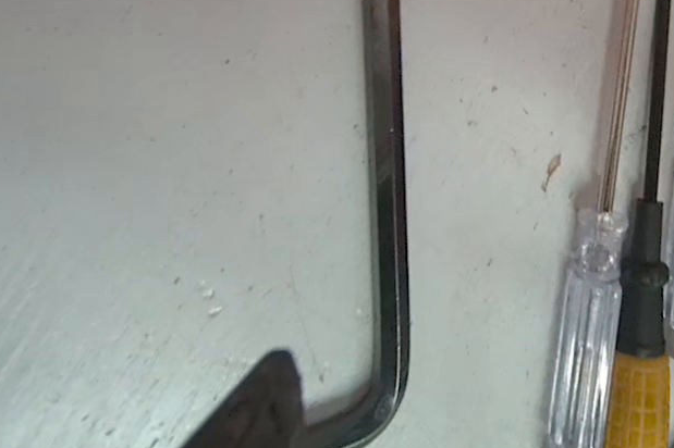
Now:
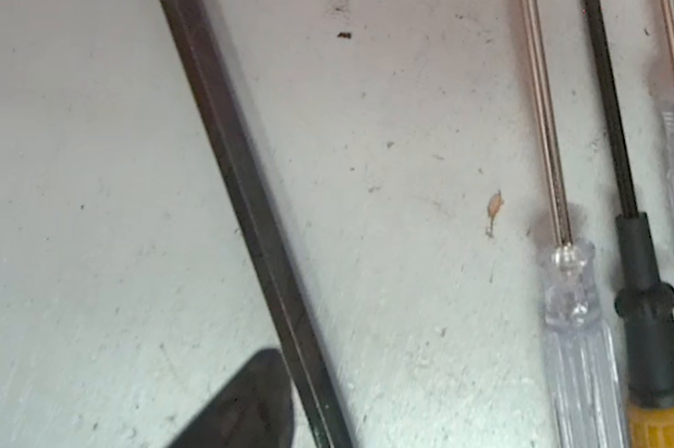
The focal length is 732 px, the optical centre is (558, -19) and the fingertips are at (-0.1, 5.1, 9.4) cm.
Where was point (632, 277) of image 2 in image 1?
[639, 250]
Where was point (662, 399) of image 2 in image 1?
[641, 351]
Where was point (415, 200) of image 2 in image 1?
[499, 143]
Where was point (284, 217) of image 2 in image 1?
[405, 123]
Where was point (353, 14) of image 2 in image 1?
out of view
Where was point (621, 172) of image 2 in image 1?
[650, 164]
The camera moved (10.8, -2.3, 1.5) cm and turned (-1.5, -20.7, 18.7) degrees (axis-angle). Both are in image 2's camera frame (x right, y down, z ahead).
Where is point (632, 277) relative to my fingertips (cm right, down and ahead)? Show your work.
Same point in image 1: (639, 250)
Lens distortion: small
Corrected for the turn = (639, 250) rotated by (1.5, 20.7, -18.7) degrees = (1019, 172)
Parallax in x = 1019 - 632 = 387 px
Pixels from centre = 1019 - 558 = 461 px
Depth = (focal length × move right - pixels from centre × move ahead) / parallax = (732 × 10.8 - 461 × 1.5) / 387 = (7905.6 - 691.5) / 387 = 7214.1 / 387 = 18.6 cm
Right of the camera ≈ 1.9 cm
Down from the camera ≈ 7.1 cm
Offset = (right, down, depth) - fingertips = (1.9, 7.1, 18.6) - (-0.1, 5.1, 9.4) = (2.0, 2.0, 9.2) cm
Is that point where the fingertips would close? no
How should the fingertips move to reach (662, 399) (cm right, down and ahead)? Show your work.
Same point in image 1: (641, 351)
Lens distortion: small
Corrected for the turn = (641, 351) rotated by (1.5, 20.7, -18.7) degrees = (1061, 281)
Parallax in x = 1061 - 662 = 399 px
Pixels from centre = 1061 - 558 = 503 px
Depth = (focal length × move right - pixels from centre × move ahead) / parallax = (732 × 10.8 - 503 × 1.5) / 399 = (7905.6 - 754.5) / 399 = 7151.1 / 399 = 17.9 cm
Right of the camera ≈ 2.5 cm
Down from the camera ≈ 9.6 cm
Offset = (right, down, depth) - fingertips = (2.5, 9.6, 17.9) - (-0.1, 5.1, 9.4) = (2.6, 4.5, 8.5) cm
Is that point where the fingertips would close? no
